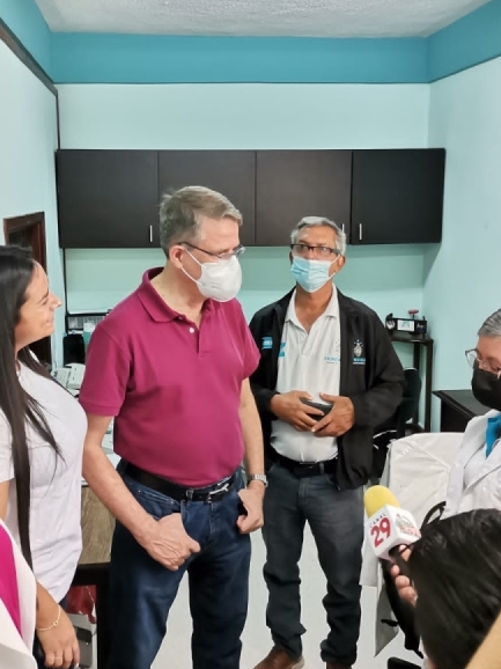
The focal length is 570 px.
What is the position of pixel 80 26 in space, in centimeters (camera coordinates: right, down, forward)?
(-105, -191, 339)

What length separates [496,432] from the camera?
1649 millimetres

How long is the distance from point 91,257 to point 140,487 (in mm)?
2631

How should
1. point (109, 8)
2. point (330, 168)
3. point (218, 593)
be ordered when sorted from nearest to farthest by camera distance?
point (218, 593) < point (109, 8) < point (330, 168)

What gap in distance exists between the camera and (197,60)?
3.75 meters

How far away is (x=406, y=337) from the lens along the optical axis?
413cm

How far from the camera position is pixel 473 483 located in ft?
5.16

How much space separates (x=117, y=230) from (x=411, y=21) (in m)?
2.24

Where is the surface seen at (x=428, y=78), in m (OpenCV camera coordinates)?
(1.24, -1.79, 3.98)

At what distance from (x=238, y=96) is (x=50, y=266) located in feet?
5.67

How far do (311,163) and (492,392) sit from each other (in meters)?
2.48

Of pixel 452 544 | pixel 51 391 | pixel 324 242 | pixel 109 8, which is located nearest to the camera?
pixel 452 544

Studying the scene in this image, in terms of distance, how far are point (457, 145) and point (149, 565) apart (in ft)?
10.6

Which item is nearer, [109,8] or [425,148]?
[109,8]

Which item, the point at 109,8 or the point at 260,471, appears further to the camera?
the point at 109,8

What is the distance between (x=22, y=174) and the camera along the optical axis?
2508mm

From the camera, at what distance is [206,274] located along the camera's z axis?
1.53m

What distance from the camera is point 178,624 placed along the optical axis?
8.27 ft

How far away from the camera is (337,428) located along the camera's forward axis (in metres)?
1.89

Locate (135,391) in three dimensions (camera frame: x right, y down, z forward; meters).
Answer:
(-0.30, 0.15, 1.49)

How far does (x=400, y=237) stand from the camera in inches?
154

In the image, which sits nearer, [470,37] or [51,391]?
[51,391]

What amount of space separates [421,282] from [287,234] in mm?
1157
